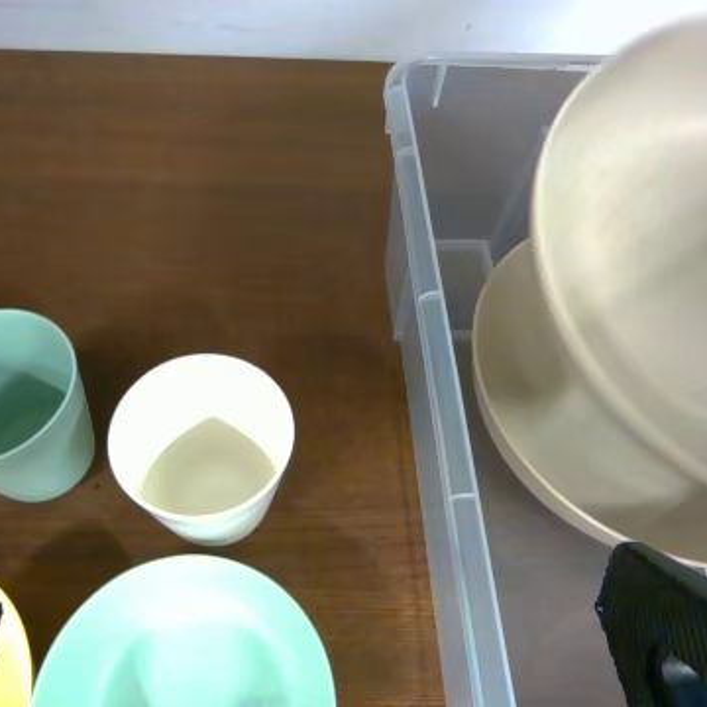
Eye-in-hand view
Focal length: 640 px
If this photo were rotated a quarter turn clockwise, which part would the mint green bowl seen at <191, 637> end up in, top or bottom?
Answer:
Top
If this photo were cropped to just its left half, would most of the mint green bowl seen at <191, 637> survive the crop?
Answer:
Yes
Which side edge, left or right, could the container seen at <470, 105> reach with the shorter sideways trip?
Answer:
Right
